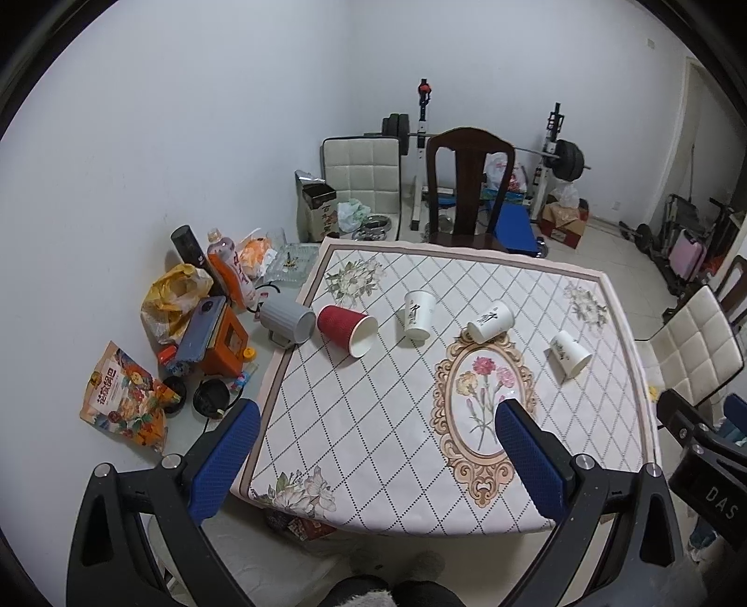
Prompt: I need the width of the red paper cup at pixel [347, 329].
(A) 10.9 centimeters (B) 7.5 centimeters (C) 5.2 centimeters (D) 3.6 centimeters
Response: B

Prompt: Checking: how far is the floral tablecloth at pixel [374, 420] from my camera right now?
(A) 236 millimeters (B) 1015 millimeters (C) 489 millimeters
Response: C

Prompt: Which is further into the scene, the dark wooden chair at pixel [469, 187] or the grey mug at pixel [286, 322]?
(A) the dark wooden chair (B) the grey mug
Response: A

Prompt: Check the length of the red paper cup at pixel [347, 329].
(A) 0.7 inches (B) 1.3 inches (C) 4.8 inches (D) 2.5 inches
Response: C

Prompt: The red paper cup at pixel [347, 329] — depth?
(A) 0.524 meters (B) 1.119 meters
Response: A

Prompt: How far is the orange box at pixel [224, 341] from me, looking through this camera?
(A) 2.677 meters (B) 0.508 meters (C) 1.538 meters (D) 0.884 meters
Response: B

